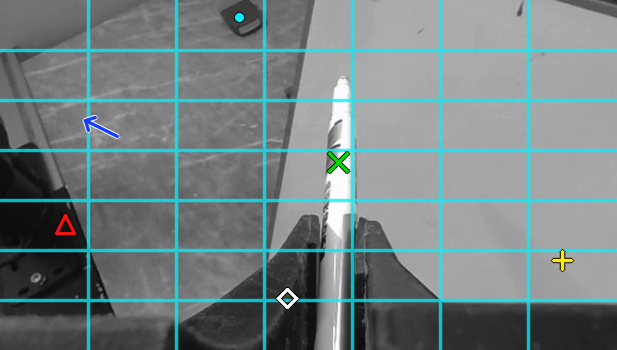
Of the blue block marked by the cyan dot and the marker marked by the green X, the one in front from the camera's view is the marker.
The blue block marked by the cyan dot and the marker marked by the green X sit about 56.8 centimeters from each other.
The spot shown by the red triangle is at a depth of 56.4 centimeters.
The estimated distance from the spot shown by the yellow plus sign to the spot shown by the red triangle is 48.9 centimeters.
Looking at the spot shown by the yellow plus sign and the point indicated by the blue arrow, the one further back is the point indicated by the blue arrow.
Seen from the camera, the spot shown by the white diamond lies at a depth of 9.1 centimeters.
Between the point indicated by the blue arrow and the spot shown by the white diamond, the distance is 63.1 centimeters.
